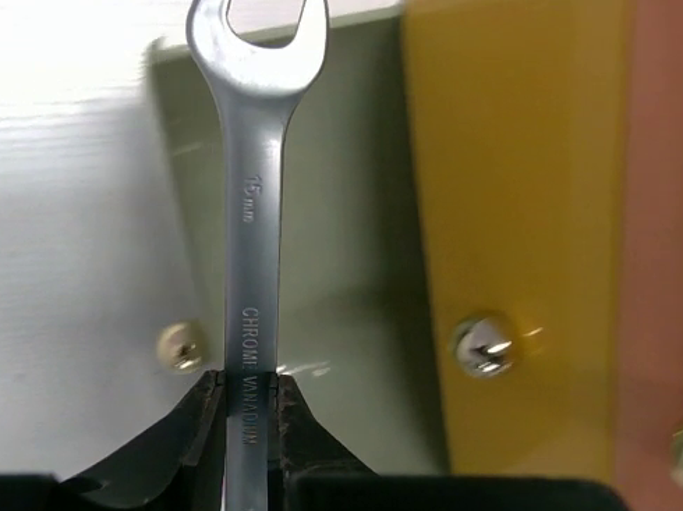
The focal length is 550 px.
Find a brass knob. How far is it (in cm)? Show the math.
Pixel: (482, 346)
Endpoints: (452, 346), (516, 346)
Apparent span = 516 - 452 = 64 px
Physical span ≈ 2.0 cm
Distance = focal length * physical span / apparent span = 550 * 2.0 / 64 = 17.2 cm
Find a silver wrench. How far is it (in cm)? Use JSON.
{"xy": [259, 84], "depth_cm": 11.8}
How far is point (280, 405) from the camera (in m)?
0.115
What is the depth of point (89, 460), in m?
0.292
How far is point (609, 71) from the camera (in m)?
0.124
